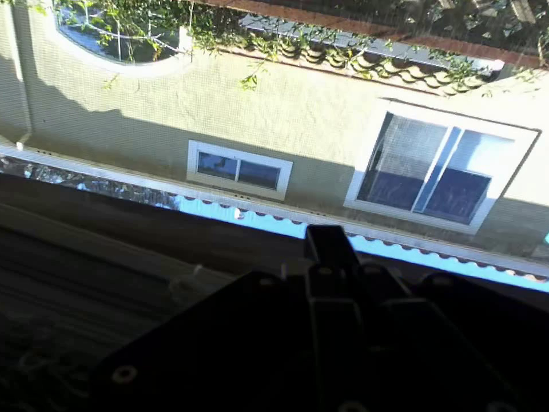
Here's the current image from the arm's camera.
Prompt: Could you estimate how far pixel (313, 241) is from the camera? Reply in plain English.
Response: From where the picture was taken, pixel (313, 241) is about 15.4 centimeters away.

Prompt: What depth does the camera see pixel (113, 369) at? Reply in plain English.
Response: The estimated depth of pixel (113, 369) from the camera is 8.3 centimeters.

Prompt: Tell me the distance from the viewpoint to pixel (327, 302). Reply in plain English.
Response: Looking through the camera, pixel (327, 302) is about 10.5 centimeters away.

Prompt: Please tell me the depth of pixel (387, 307) as seen from the camera. Reply in plain English.
Response: Relative to the camera, pixel (387, 307) sits at a depth of 10.4 centimeters.

Prompt: What's the camera depth reading for pixel (386, 301)? Reply in plain English.
Response: Looking through the camera, pixel (386, 301) is about 10.8 centimeters away.

